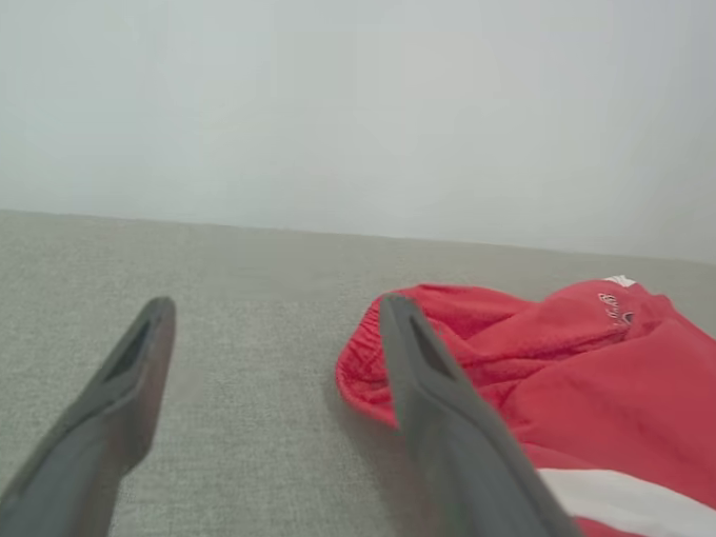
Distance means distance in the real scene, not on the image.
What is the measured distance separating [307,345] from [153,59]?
0.386m

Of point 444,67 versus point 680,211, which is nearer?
point 444,67

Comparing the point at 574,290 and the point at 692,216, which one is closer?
the point at 574,290

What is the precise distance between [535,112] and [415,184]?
166mm

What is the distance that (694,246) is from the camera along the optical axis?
843 millimetres

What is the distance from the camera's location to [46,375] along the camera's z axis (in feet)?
0.760

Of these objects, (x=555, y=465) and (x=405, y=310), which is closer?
(x=405, y=310)

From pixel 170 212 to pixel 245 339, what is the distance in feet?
1.158

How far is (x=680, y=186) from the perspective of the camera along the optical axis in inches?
30.97

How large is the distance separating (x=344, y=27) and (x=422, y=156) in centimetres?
17.7

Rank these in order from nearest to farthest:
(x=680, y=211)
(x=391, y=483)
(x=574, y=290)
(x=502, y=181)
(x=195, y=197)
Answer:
(x=391, y=483) → (x=574, y=290) → (x=195, y=197) → (x=502, y=181) → (x=680, y=211)

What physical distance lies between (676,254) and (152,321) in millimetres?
905

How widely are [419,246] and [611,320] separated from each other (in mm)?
188

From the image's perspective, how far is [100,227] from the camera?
382 mm

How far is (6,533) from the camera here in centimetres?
5.3

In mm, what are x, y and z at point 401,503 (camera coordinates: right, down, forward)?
(19, 104, 225)

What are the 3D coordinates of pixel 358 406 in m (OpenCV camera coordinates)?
(0.000, 0.065, 0.239)

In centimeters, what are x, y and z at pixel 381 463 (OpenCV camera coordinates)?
(1.1, 9.2, 23.9)

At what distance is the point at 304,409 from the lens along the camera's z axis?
0.840 ft

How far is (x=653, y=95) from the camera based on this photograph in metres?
0.709

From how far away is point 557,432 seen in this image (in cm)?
25.0

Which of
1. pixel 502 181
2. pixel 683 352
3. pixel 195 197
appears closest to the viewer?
pixel 683 352

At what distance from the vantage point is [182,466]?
0.688 feet
